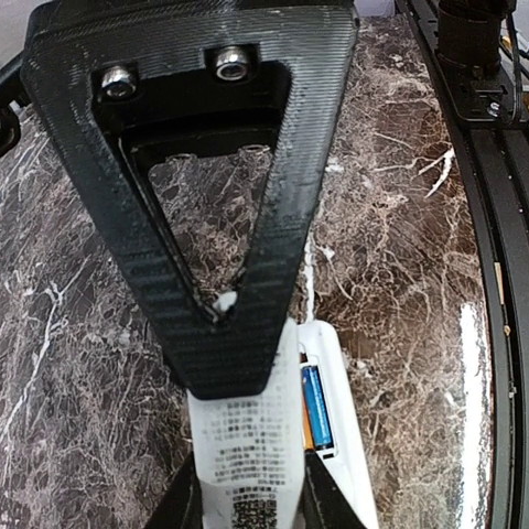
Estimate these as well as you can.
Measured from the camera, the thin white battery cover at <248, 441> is 0.07 m away.
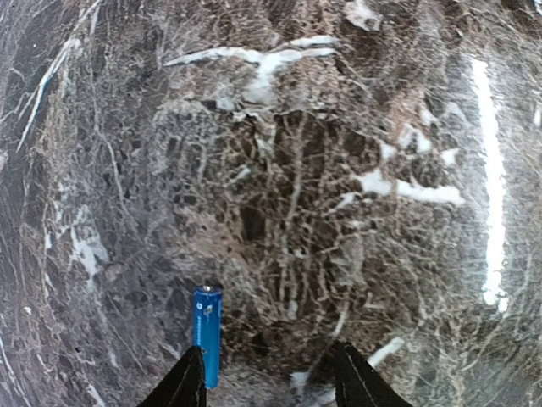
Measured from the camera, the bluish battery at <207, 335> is 0.10 m away.
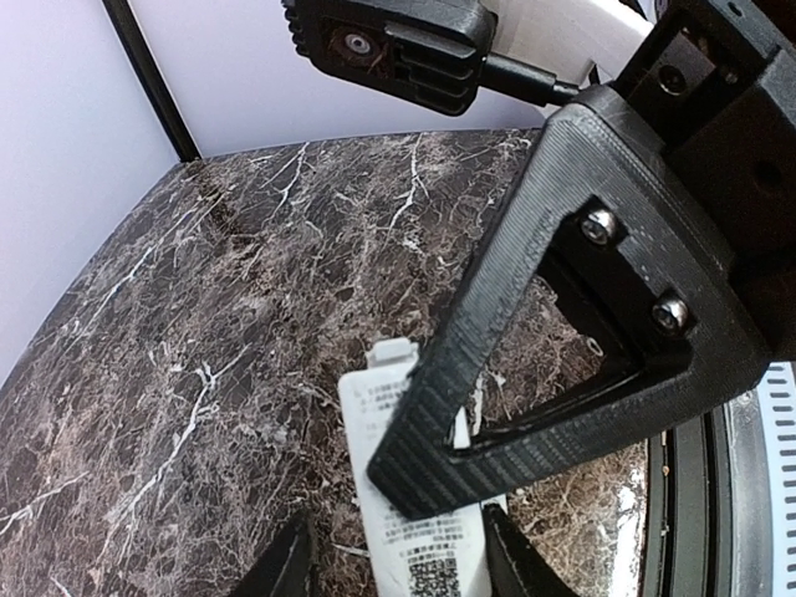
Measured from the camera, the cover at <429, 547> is 0.08 m away.
